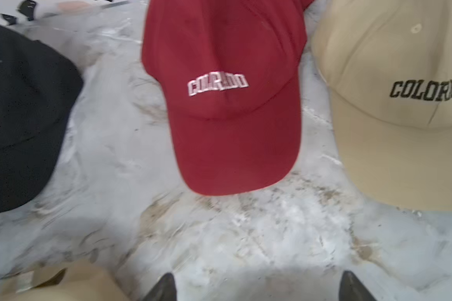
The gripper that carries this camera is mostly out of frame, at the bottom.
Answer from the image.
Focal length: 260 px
Find how much the tan cap at pixel (x=417, y=35) is above or below the end effector axis, per the wrist camera. (Unit: metres) Use signs: + is up. +0.057
how far to the red cap at pixel (x=226, y=36) from the fingertips
(Unit: metres) 0.263
Could you estimate how far the black cap at pixel (x=3, y=85) is from the fingertips of the gripper? (Unit: metres) 0.420
Is the tan cap at pixel (x=417, y=35) positioned to the left or right of the gripper in this frame? right
how far forward must the claw go to be level with the tan cap at pixel (x=417, y=35)
(Unit: metres) 0.217
